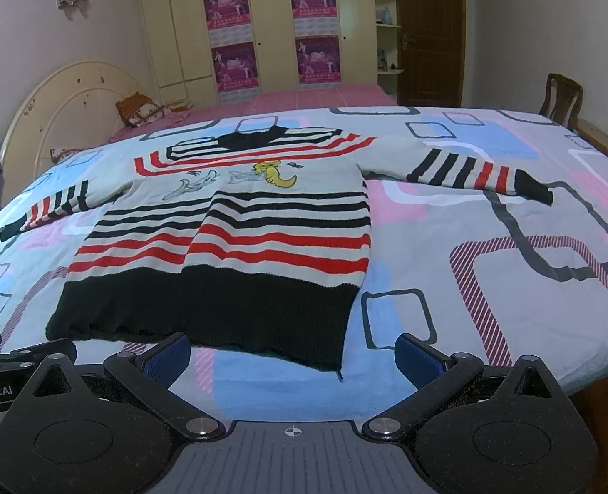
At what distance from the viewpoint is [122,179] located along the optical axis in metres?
0.519

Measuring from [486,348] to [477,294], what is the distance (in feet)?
0.208

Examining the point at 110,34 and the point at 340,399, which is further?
the point at 110,34

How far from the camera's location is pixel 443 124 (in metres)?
0.674

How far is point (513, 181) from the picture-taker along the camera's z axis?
1.369ft

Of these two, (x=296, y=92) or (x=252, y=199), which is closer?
(x=252, y=199)

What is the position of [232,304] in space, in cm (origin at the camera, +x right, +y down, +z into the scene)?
(-6.5, 5.2, 27.4)

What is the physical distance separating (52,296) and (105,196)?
0.239 metres

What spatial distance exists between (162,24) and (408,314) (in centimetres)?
297.1

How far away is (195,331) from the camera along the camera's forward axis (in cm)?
25.2

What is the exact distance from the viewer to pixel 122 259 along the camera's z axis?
1.120ft

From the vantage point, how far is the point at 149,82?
2186 millimetres

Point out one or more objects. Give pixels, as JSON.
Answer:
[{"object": "wooden chair", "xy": [560, 98]}]

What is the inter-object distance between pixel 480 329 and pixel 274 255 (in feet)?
0.704

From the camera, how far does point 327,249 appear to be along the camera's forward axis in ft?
1.075

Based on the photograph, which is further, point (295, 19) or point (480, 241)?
point (295, 19)

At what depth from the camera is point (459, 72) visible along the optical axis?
276.2 centimetres

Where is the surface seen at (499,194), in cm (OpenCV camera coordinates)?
(29.5, -8.2, 40.1)
